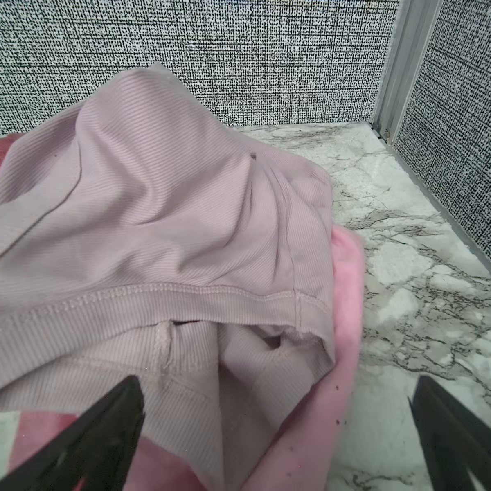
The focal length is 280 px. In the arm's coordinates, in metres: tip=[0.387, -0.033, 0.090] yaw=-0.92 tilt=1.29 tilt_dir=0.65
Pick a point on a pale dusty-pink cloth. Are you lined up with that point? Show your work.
Pale dusty-pink cloth: pixel (293, 466)
Going straight down, the gripper lands at: (274, 443)
Gap right in the image ≈ 0.009 m
Gap up in the image ≈ -0.008 m
Image right, in the arm's axes = (cos(yaw), sin(yaw)) = (cos(-0.92), sin(-0.92)) = (0.606, -0.796)
Image up, in the arm's axes = (-sin(yaw), cos(yaw)) = (0.796, 0.606)
Move = gap right · image right + gap up · image up = 0.009 · (0.606, -0.796) + (-0.008) · (0.796, 0.606) = (-0.001, -0.012) m
New position = tip + move = (0.387, -0.033) + (-0.001, -0.012) = (0.386, -0.045) m
Length of the move = √((-0.001)² + (-0.012)²) = 0.012 m
Lined up (within 0.02 m)? 0.012 < 0.02, so yes
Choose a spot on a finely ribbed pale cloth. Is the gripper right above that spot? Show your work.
Finely ribbed pale cloth: pixel (143, 254)
Going straight down, the gripper lands at: (274, 443)
Gap right in the image ≈ -0.073 m
Gap up in the image ≈ 0.068 m
Image right, in the arm's axes = (cos(yaw), sin(yaw)) = (cos(-0.92), sin(-0.92)) = (0.606, -0.796)
Image up, in the arm's axes = (-sin(yaw), cos(yaw)) = (0.796, 0.606)
Move = gap right · image right + gap up · image up = -0.073 · (0.606, -0.796) + 0.068 · (0.796, 0.606) = (0.010, 0.099) m
New position = tip + move = (0.387, -0.033) + (0.010, 0.099) = (0.397, 0.066) m
Length of the move = √(0.010² + 0.099²) = 0.100 m
Lined up (within 0.02 m)? 0.100 ≥ 0.02, so no
